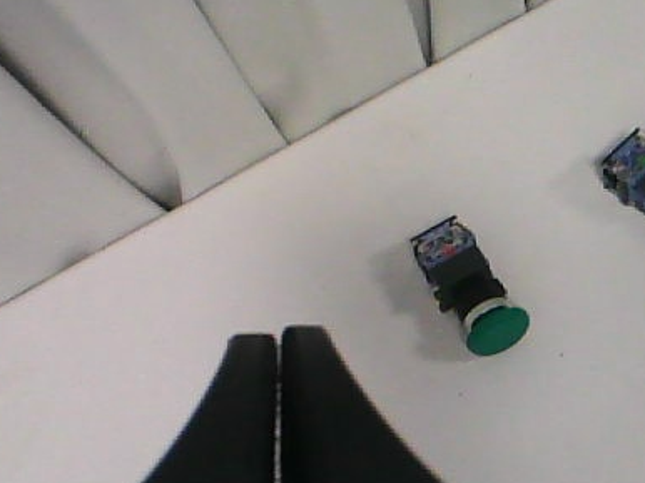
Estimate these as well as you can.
farther from camera (point (286,67) vs point (323,472)): point (286,67)
depth at point (249,243) (mm): 554
deeper of point (600,263) and point (498,45): point (498,45)
sensor-to-point (331,166) distance (mm): 560
viewer distance to point (281,45) (mm): 502
